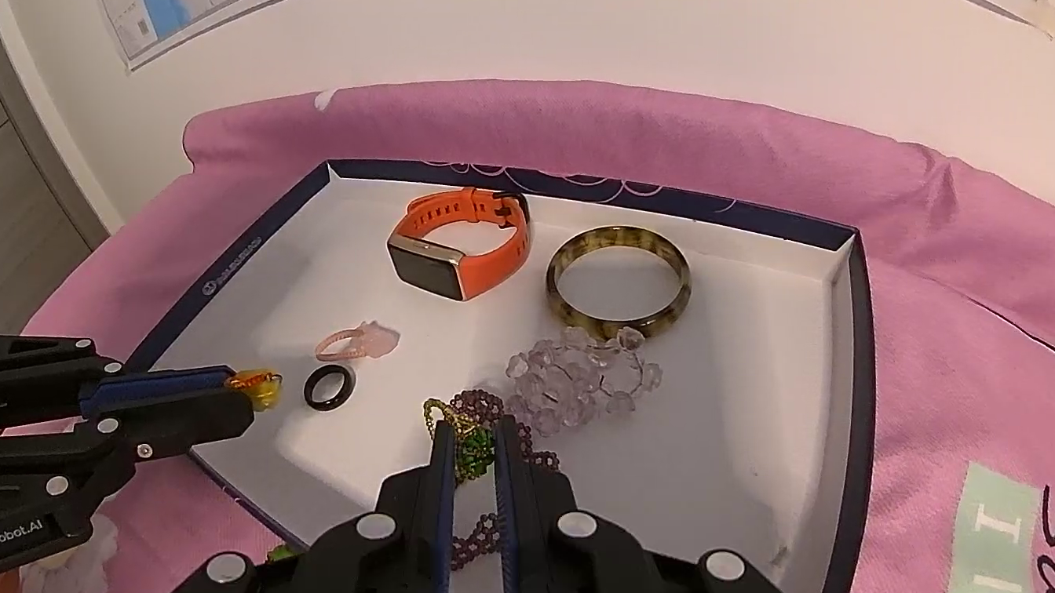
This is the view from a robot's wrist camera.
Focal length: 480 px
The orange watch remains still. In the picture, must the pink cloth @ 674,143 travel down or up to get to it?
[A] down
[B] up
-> [A] down
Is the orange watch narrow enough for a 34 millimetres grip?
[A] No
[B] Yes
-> [A] No
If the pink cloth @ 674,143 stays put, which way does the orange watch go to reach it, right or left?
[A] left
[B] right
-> [B] right
